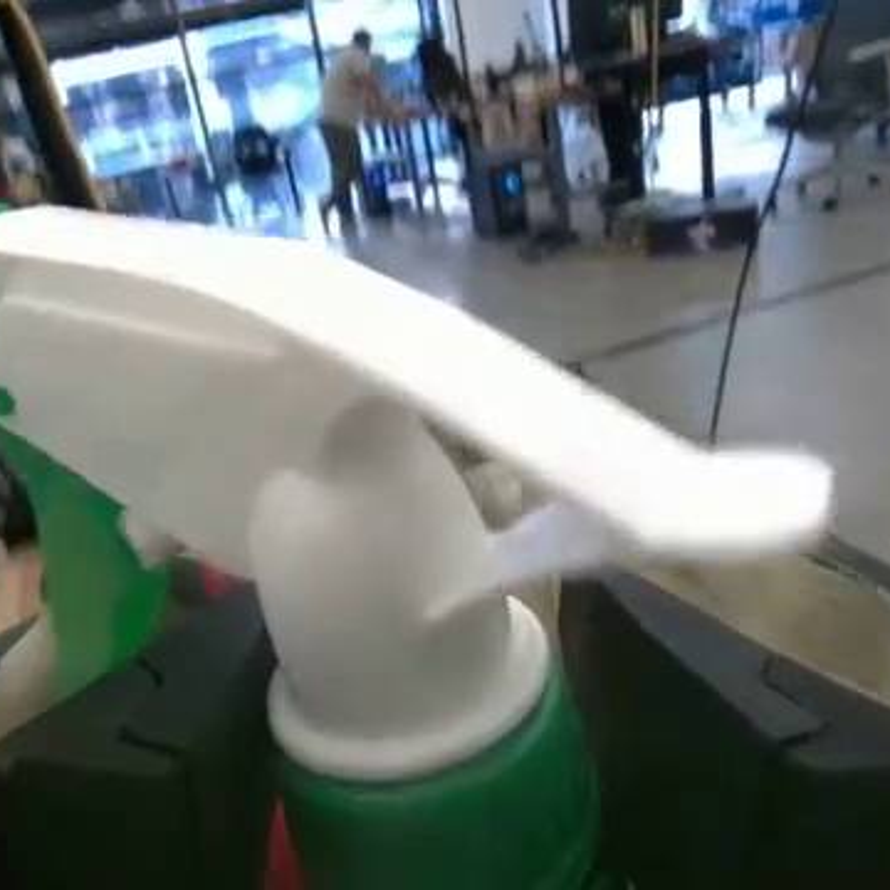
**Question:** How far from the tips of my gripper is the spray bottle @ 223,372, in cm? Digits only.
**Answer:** 5.1

